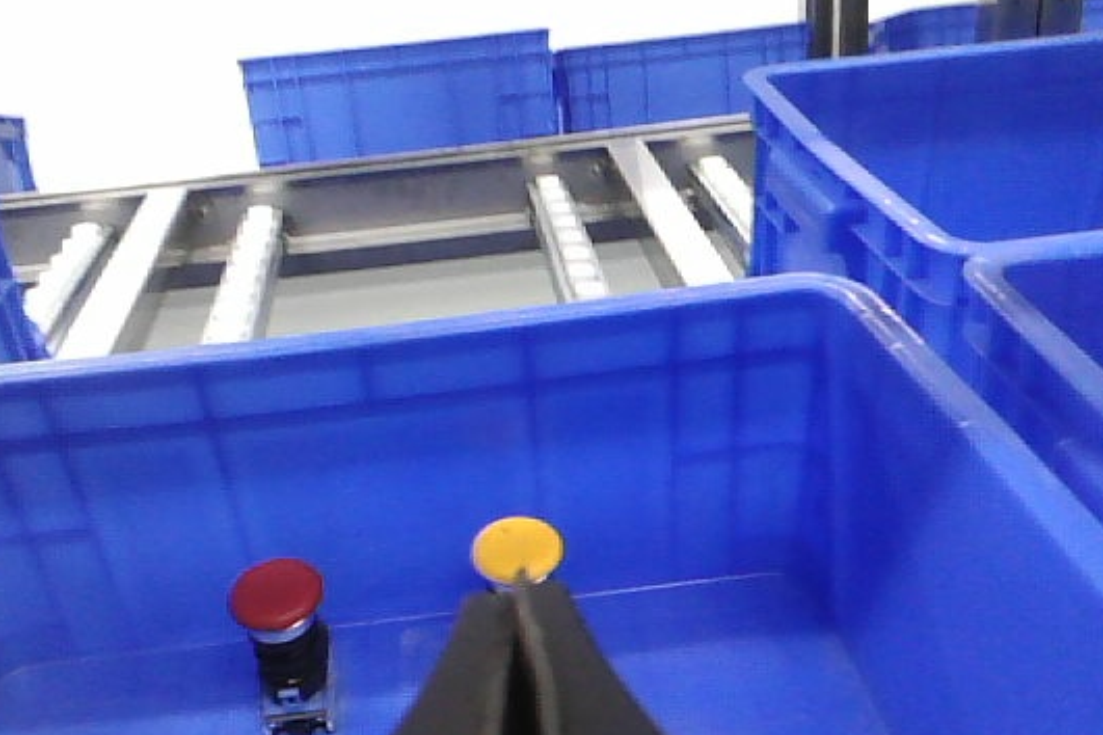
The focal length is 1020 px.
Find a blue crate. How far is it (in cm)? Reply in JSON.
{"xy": [453, 92], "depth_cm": 144.8}
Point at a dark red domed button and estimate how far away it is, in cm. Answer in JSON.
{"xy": [279, 594], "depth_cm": 42.4}
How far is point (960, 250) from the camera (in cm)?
45.6
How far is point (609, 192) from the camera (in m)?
1.11
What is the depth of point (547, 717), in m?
0.09
